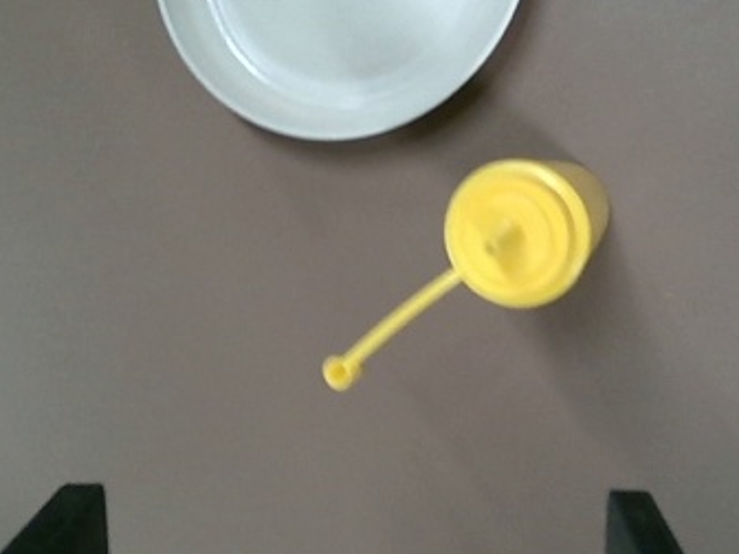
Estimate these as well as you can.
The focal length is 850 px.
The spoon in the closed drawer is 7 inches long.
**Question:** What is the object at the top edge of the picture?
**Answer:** It is a pale, round plate or shallow dish, partly cut off by the edge.

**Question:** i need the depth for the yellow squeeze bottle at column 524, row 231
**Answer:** 26 centimeters

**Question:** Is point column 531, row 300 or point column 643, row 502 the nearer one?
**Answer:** Point column 643, row 502

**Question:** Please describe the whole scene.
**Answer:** A yellow squeeze bottle with an attached cap on a strap stands on a plain grayish-brown surface, seen from above. Part of a pale round dish shows at the top, and two dark gripper fingers show at the bottom corners.

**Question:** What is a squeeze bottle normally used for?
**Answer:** It is normally used for holding and dispensing sauces such as mustard or ketchup.

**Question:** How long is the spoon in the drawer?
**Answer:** 7 inches

